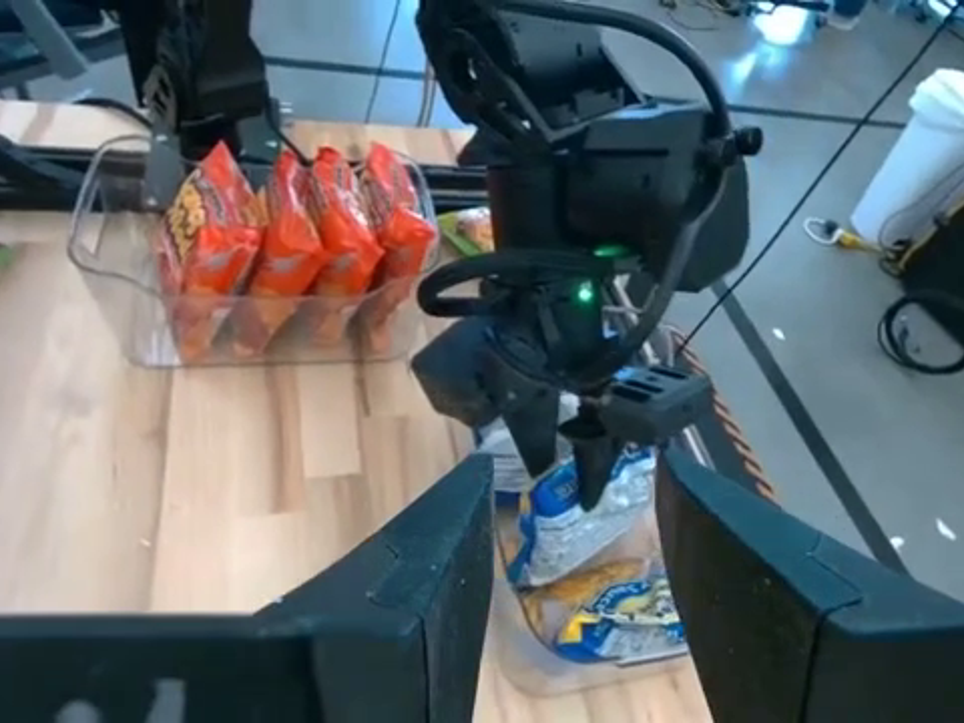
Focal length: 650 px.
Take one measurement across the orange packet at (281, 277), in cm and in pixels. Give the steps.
Physical span ≈ 14.7 cm
Edge pixels: (263, 348), (308, 177)
Span in pixels = sqrt((308 - 263)^2 + (348 - 177)^2) = 177 px
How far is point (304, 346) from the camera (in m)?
0.536
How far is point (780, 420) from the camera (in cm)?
180.2
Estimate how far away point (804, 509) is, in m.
1.625
